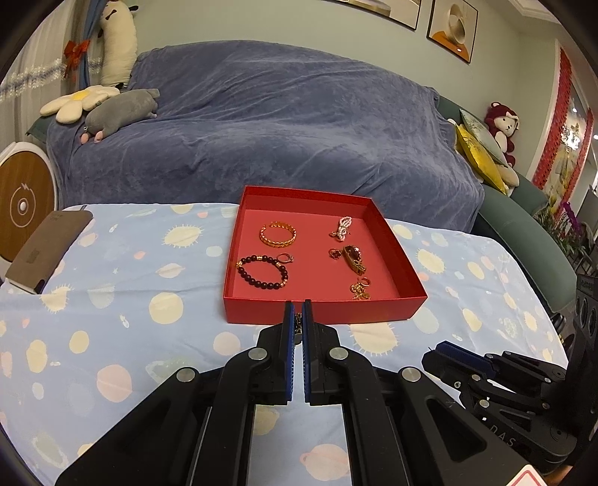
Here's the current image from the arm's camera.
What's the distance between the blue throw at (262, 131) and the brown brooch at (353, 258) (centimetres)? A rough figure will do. 71 cm
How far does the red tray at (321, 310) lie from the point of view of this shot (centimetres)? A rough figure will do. 24 cm
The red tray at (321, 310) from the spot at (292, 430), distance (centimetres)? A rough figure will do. 13 cm
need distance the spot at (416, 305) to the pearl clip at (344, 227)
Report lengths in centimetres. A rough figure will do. 19 cm
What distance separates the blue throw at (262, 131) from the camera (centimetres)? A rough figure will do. 82 cm
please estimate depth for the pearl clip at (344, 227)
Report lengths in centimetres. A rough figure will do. 41 cm
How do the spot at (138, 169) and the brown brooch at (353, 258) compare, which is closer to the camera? the brown brooch at (353, 258)
